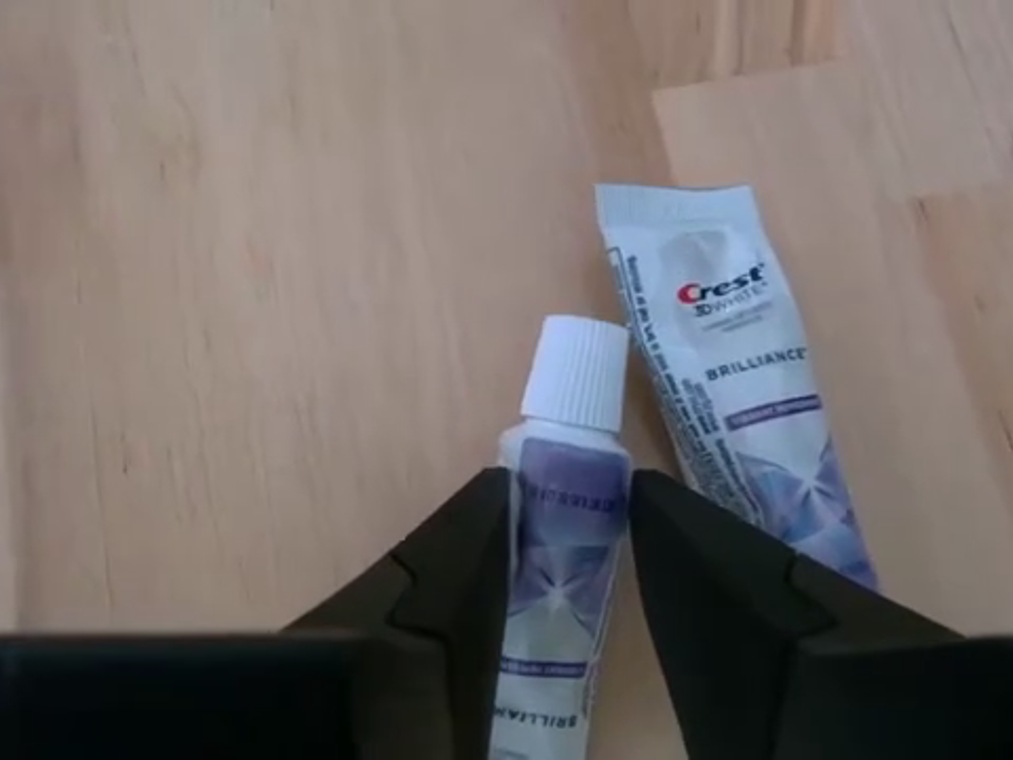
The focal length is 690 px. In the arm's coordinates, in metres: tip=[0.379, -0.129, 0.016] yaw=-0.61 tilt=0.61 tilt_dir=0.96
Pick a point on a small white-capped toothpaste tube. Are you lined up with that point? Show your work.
Small white-capped toothpaste tube: at (560, 539)
Where the gripper would land, going straight down: (575, 505)
Offset right in the image ≈ -0.002 m
Offset up in the image ≈ -0.005 m
Image right, in the arm's axes = (cos(yaw), sin(yaw)) = (cos(-0.61), sin(-0.61)) = (0.820, -0.573)
Image up, in the arm's axes = (-sin(yaw), cos(yaw)) = (0.573, 0.820)
Move = offset right × image right + offset up × image up = -0.002 × (0.820, -0.573) + (-0.005) × (0.573, 0.820) = (-0.005, -0.003) m
Goal = tip + move = (0.379, -0.129) + (-0.005, -0.003) = (0.374, -0.132) m
Length of the move = √((-0.005)² + (-0.003)²) = 0.006 m
Lined up (within 0.02 m)? 0.006 < 0.02, so yes
